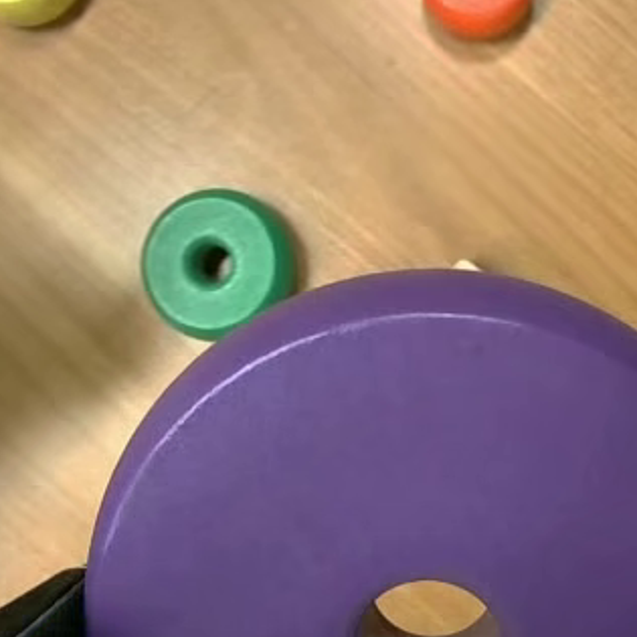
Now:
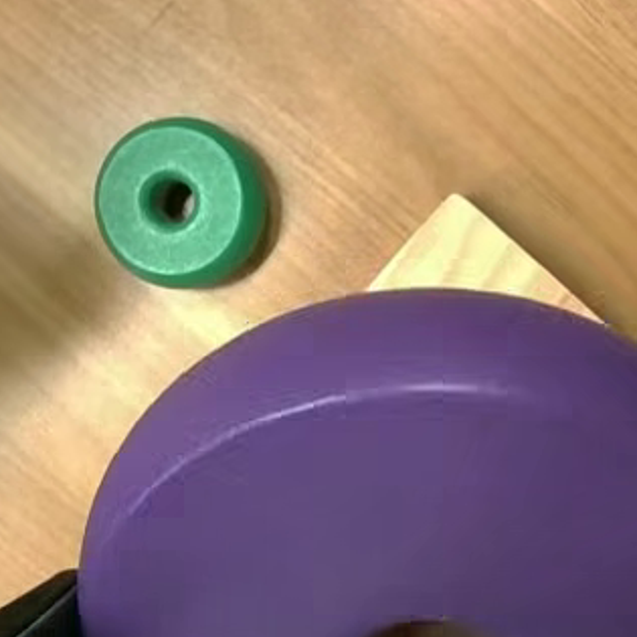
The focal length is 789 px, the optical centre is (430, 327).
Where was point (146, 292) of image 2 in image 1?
[184, 344]
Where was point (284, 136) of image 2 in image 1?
[311, 206]
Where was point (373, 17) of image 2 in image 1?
[392, 103]
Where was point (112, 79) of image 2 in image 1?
[158, 155]
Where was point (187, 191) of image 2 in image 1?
[224, 254]
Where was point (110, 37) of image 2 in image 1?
[158, 118]
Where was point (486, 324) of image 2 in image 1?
moved
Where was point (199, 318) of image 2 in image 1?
hidden
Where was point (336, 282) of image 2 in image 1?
hidden
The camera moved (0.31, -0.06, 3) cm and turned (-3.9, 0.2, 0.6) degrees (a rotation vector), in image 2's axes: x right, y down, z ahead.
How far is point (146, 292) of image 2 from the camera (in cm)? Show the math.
Same point in image 1: (184, 344)
Lens distortion: small
Without the rotation = (184, 344) rotated by (3.9, -0.2, -0.6) degrees = (181, 293)
Shift in x = 181 - 146 = 35 px
Pixels from centre = 181 - 430 = -249 px
Depth = (focal length · move right - pixels from centre · move ahead) / shift = (789 · 0.31 - (-249) · 3) / 35 = (244.59 - (-747)) / 35 = 991.59 / 35 = 28.3 cm
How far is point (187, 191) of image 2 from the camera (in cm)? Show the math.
Same point in image 1: (224, 254)
Lens distortion: small
Without the rotation = (224, 254) rotated by (3.9, -0.2, -0.6) degrees = (218, 202)
Shift in x = 218 - 187 = 31 px
Pixels from centre = 218 - 430 = -212 px
Depth = (focal length · move right - pixels from centre · move ahead) / shift = (789 · 0.31 - (-212) · 3) / 31 = (244.59 - (-636)) / 31 = 880.59 / 31 = 28.4 cm
